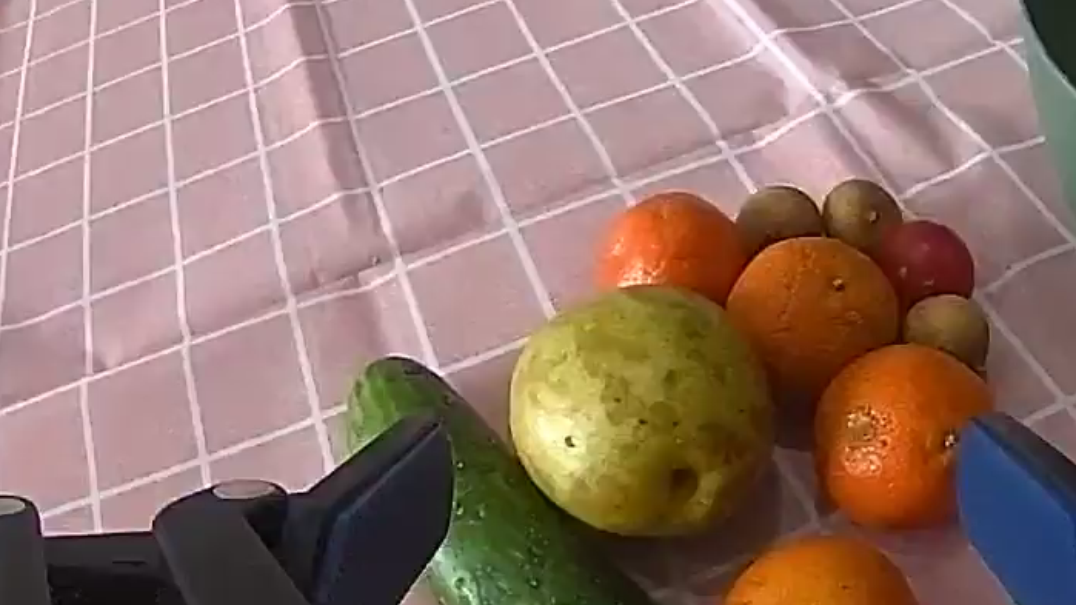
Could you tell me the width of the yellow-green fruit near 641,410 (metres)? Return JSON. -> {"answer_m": 0.061}
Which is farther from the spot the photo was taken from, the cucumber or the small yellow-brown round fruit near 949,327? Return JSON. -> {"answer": "small yellow-brown round fruit"}
